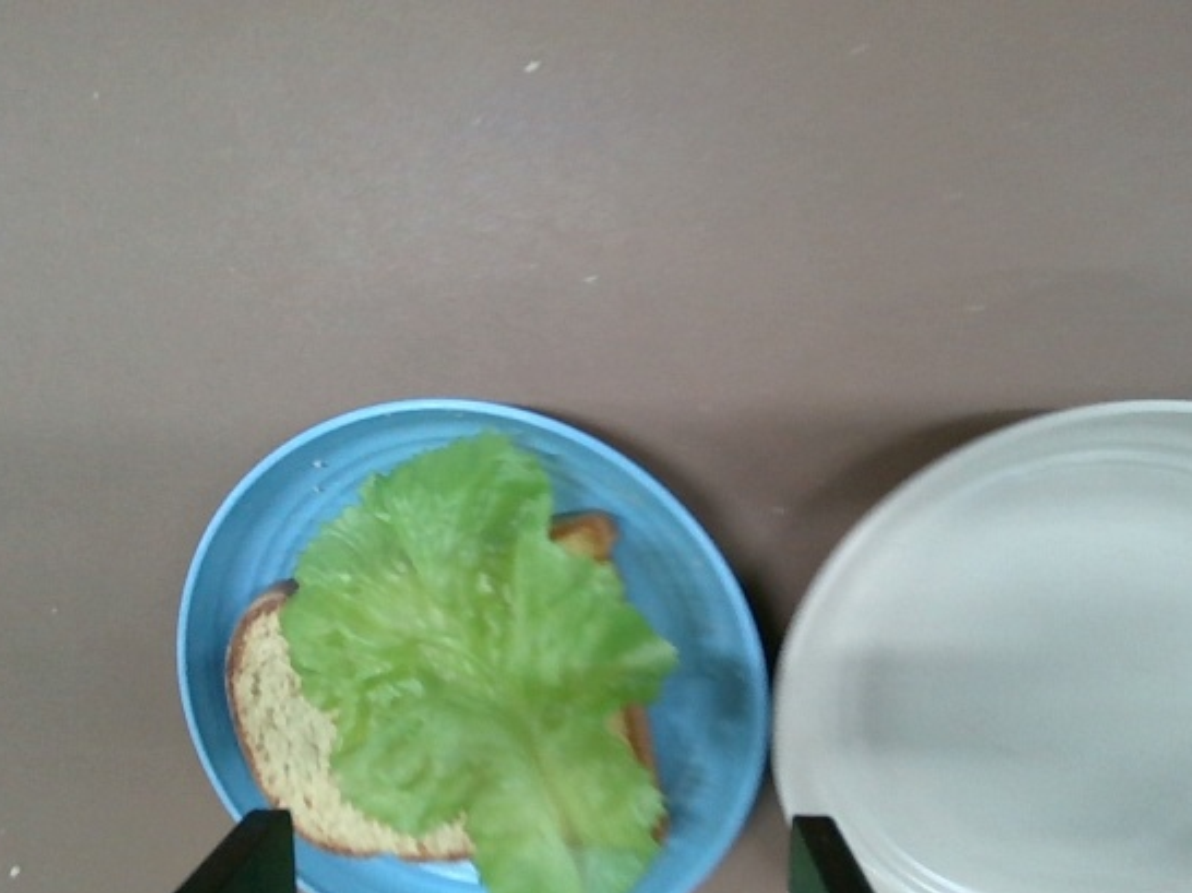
Distance between the beige plate at (1059,677) and the lettuce leaf at (490,667) please
Measure in metres. 0.176 metres.
length the lettuce leaf at (490,667) please
Measure in metres. 0.154 metres.
Is the breadth of the lettuce leaf at (490,667) smaller than 0.044 metres? No.
distance from camera to the bread slice at (291,754)? Measure in metres. 0.275 metres.
